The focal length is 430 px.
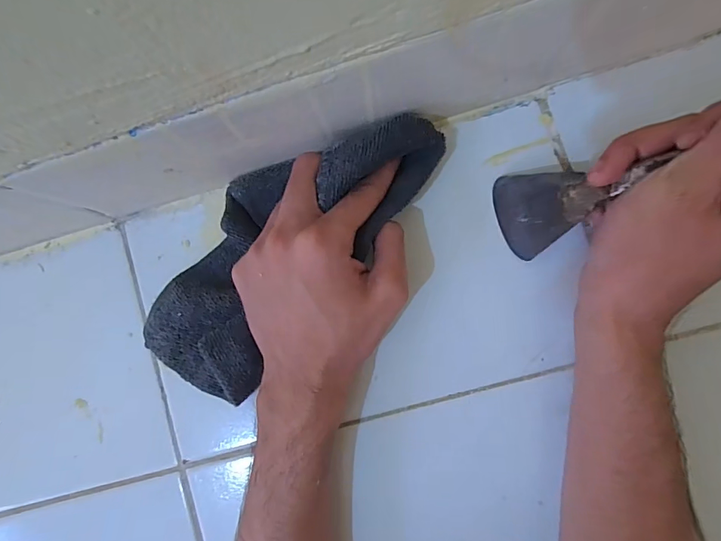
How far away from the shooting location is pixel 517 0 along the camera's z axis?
0.179 m

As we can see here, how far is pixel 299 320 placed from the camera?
9.24 inches

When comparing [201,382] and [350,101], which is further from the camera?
[201,382]

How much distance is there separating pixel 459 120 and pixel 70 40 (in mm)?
222

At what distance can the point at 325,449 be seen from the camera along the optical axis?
242mm

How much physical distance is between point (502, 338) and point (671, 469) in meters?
0.100

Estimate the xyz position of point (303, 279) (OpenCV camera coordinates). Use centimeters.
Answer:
(-3.1, 0.5, 22.8)

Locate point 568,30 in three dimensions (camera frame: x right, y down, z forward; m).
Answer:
(0.100, -0.116, 0.216)

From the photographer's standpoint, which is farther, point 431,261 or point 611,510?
point 431,261

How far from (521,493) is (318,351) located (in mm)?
158

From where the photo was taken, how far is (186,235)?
0.301 m

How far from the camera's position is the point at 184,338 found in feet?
0.928

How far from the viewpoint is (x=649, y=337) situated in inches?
8.52

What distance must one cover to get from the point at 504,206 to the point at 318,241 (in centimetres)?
12.6

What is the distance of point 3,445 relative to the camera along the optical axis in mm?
318

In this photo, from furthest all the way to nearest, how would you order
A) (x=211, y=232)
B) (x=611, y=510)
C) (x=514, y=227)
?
1. (x=211, y=232)
2. (x=514, y=227)
3. (x=611, y=510)

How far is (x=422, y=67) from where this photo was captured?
21.6 cm

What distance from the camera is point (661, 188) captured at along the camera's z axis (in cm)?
20.4

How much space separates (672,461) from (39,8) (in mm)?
307

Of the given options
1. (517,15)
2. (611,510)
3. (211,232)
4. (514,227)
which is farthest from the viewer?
(211,232)

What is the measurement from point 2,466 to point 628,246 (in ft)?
1.470

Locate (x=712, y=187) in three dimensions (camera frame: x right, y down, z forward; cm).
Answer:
(14.9, -3.5, 19.3)

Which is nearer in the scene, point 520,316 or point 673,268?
point 673,268
